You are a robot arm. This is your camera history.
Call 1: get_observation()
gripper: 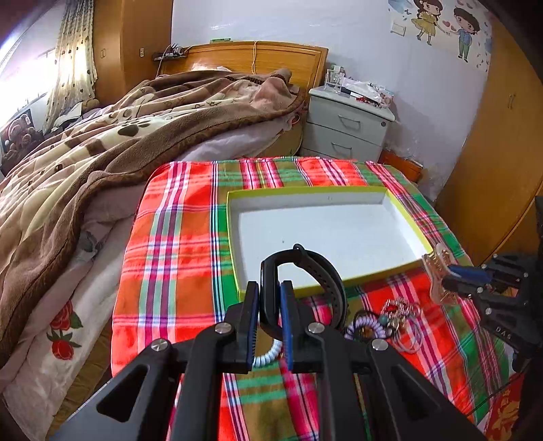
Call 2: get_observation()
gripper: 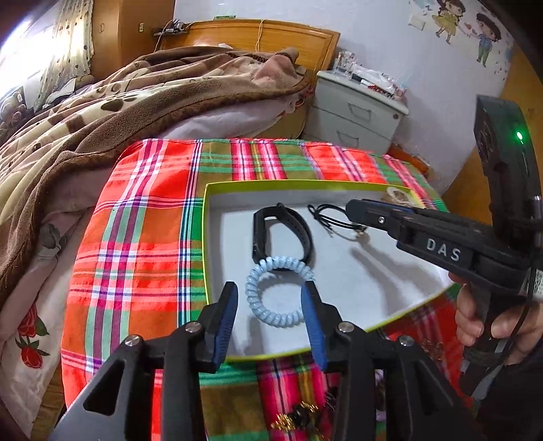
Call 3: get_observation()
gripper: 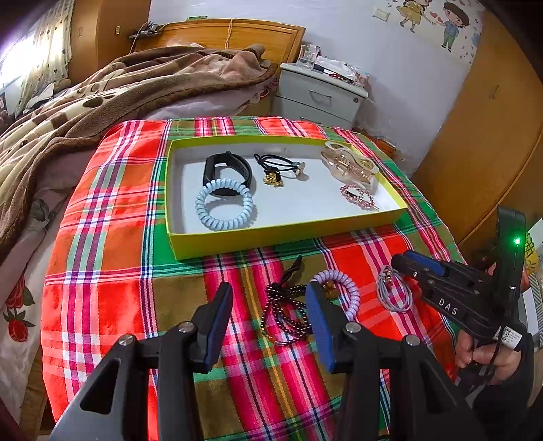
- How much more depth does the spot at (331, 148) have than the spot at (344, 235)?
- 5.5 centimetres.
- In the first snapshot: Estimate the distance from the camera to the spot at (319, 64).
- 91.6 centimetres.
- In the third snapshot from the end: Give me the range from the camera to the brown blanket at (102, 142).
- 50.8 centimetres.
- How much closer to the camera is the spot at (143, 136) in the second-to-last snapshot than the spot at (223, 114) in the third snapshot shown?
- 24.8 centimetres.
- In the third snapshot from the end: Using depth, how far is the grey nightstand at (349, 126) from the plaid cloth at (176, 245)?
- 88.9 centimetres.
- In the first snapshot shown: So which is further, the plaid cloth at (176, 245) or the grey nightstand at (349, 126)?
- The grey nightstand.
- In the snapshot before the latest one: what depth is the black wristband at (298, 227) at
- 19.0 centimetres.
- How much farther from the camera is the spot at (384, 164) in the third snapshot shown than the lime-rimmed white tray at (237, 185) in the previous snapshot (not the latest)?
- 17.5 centimetres.
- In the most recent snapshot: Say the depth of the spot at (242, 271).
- 16.7 centimetres.
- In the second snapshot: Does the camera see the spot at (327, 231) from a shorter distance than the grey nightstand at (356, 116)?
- Yes.
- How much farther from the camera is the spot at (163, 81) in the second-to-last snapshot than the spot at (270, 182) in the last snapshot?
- 37.8 centimetres.
